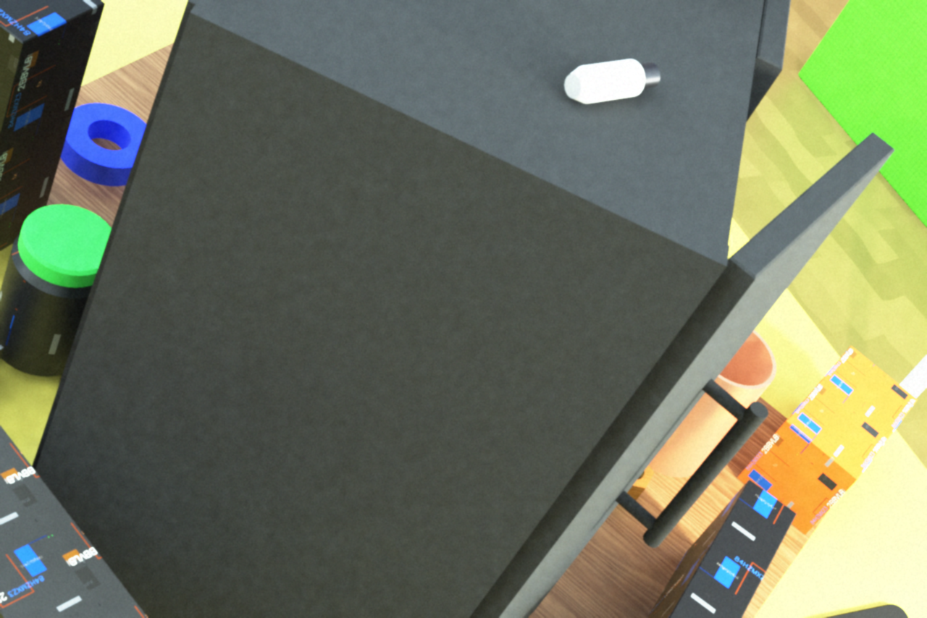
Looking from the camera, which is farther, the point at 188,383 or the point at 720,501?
the point at 720,501

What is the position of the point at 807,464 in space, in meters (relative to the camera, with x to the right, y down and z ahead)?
(0.253, 0.114, 1.170)

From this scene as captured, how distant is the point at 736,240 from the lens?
4.645 feet

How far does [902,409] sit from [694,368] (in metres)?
0.55

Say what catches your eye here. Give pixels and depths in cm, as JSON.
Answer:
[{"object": "jar", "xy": [48, 286], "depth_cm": 96.5}]

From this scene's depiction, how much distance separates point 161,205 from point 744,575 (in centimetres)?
49.9

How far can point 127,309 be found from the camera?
2.433 ft

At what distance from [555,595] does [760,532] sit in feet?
0.47

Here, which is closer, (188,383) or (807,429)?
(188,383)

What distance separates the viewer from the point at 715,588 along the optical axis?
1.00 meters

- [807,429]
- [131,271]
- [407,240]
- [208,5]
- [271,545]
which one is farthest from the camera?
[807,429]

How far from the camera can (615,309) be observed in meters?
0.68

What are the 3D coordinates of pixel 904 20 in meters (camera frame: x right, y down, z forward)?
(0.736, -0.481, 2.659)

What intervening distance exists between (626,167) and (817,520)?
0.59 meters

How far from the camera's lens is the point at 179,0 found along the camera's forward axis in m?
1.34

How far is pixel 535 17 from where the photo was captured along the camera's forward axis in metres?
0.72

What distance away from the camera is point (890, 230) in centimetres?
264.5

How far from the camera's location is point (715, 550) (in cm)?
102.4
